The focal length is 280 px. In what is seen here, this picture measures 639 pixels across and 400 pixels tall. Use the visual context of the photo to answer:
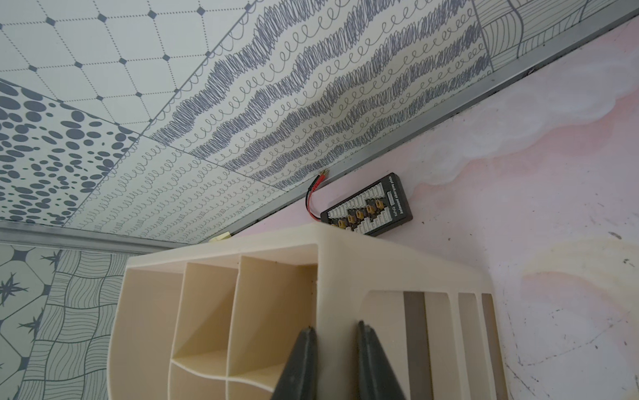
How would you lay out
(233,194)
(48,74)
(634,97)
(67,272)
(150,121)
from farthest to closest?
1. (67,272)
2. (233,194)
3. (150,121)
4. (48,74)
5. (634,97)

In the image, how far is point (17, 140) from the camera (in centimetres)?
37.4

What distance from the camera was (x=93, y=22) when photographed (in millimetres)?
255

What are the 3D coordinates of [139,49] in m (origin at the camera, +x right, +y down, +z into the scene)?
(-0.182, -0.143, 0.282)

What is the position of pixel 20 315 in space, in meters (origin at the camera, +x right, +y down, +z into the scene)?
(-0.542, 0.194, 0.539)

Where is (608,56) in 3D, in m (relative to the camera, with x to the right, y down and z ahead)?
(0.307, -0.141, 0.271)

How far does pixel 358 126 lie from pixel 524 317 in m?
0.30

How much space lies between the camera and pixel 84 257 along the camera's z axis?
637 mm

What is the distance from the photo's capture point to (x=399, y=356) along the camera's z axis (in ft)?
0.42

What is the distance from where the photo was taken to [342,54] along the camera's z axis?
31.0 cm

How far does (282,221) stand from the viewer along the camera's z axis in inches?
21.71

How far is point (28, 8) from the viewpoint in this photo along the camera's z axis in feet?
0.79

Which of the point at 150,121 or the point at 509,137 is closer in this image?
the point at 509,137

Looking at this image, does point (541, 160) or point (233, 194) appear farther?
point (233, 194)

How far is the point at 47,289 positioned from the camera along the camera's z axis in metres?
0.58

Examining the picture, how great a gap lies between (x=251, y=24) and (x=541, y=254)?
0.37 m

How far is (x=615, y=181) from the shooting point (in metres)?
0.25

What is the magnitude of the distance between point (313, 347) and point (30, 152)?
51.4 cm

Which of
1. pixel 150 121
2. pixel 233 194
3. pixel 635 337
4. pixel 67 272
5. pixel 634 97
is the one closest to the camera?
pixel 635 337

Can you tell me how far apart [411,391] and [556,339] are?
22.3 centimetres

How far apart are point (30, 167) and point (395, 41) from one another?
0.54m

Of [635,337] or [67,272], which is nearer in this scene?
[635,337]

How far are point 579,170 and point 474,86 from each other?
0.17 m
